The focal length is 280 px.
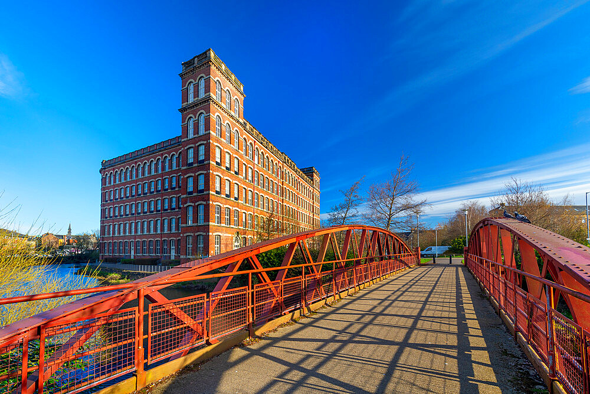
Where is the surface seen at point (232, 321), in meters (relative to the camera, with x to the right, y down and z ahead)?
(-1.30, 2.60, 5.91)

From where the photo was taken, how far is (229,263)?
612 cm

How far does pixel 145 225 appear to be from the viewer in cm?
4009

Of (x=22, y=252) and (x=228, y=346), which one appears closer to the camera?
(x=228, y=346)

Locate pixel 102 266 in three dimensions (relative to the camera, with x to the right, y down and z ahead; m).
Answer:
(-26.24, 9.51, 38.59)

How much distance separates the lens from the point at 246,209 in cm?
3512

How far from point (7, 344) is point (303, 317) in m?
6.38

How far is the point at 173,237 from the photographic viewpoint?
36656 mm

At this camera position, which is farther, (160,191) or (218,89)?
(160,191)

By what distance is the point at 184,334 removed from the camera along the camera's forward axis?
5.26m

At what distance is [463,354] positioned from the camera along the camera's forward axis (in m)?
5.24

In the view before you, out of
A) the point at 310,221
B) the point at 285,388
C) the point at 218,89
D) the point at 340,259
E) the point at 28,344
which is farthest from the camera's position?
the point at 310,221

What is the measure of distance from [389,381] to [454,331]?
3.40 meters

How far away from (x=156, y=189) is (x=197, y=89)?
16717 mm

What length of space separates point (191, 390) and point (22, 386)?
6.19 feet

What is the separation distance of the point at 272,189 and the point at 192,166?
1494cm

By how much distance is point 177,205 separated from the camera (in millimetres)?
37406

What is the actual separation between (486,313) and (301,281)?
5.56 metres

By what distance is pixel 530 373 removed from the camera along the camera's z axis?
438cm

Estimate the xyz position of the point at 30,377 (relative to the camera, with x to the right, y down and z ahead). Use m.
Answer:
(-3.00, 2.05, 3.21)

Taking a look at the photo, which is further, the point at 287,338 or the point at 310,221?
the point at 310,221

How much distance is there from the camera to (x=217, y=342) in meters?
5.29

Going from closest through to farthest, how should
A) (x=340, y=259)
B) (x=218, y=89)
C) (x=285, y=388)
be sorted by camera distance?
(x=285, y=388) → (x=340, y=259) → (x=218, y=89)
